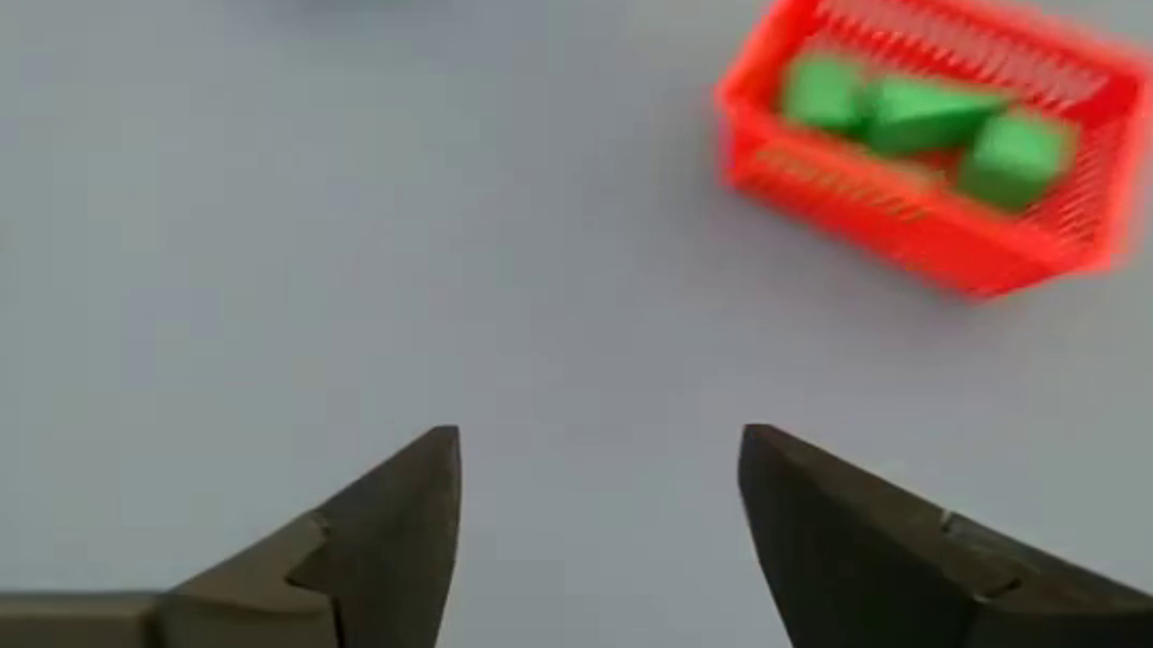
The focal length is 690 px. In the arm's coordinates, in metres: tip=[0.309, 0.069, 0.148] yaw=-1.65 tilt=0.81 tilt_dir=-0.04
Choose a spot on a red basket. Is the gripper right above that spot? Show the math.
Red basket: at (902, 20)
Spot straight below the gripper: (581, 571)
Gap right in the picture ≈ 0.149 m
Gap up in the picture ≈ 0.225 m
Picture right, in the arm's axes = (cos(yaw), sin(yaw)) = (cos(-1.65), sin(-1.65)) = (-0.079, -0.997)
Picture up, in the arm's axes = (-sin(yaw), cos(yaw)) = (0.997, -0.079)
Move = gap right * picture right + gap up * picture up = 0.149 * (-0.079, -0.997) + 0.225 * (0.997, -0.079) = (0.213, -0.166) m
Target = tip + move = (0.309, 0.069) + (0.213, -0.166) = (0.522, -0.097) m
Distance to move = sqrt(0.213^2 + (-0.166)^2) = 0.270 m
Lined up (within 0.02 m)? 0.270 >= 0.02, so no
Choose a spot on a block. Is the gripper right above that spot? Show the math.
Block: at (1021, 158)
Spot straight below the gripper: (581, 571)
Gap right in the picture ≈ 0.188 m
Gap up in the picture ≈ 0.158 m
Picture right, in the arm's axes = (cos(yaw), sin(yaw)) = (cos(-1.65), sin(-1.65)) = (-0.079, -0.997)
Picture up, in the arm's axes = (-sin(yaw), cos(yaw)) = (0.997, -0.079)
Move = gap right * picture right + gap up * picture up = 0.188 * (-0.079, -0.997) + 0.158 * (0.997, -0.079) = (0.143, -0.200) m
Target = tip + move = (0.309, 0.069) + (0.143, -0.200) = (0.452, -0.131) m
Distance to move = sqrt(0.143^2 + (-0.200)^2) = 0.246 m
Lined up (within 0.02 m)? 0.246 >= 0.02, so no
